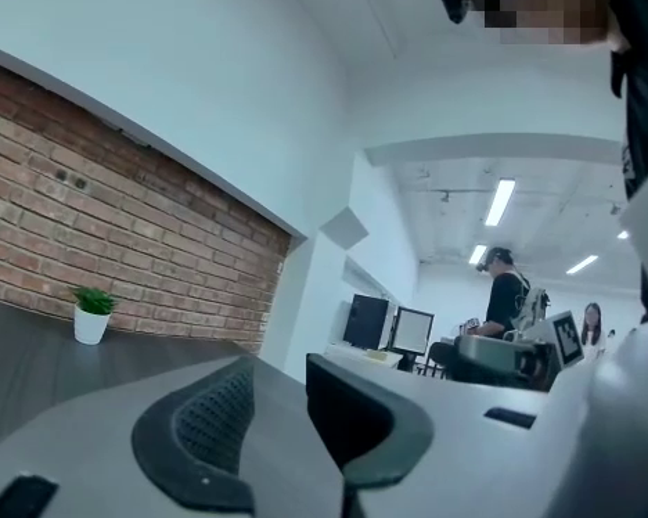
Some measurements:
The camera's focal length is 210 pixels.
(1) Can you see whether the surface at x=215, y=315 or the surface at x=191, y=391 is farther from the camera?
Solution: the surface at x=215, y=315
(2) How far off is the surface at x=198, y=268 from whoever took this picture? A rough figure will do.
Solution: 0.78 m
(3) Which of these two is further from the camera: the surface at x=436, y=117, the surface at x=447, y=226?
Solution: the surface at x=447, y=226
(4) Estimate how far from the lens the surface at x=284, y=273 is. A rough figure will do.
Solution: 1.24 m
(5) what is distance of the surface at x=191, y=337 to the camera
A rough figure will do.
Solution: 0.77 m
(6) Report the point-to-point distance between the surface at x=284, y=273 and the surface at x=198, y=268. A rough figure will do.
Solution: 0.55 m
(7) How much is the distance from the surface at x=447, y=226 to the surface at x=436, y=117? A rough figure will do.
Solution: 3.12 m
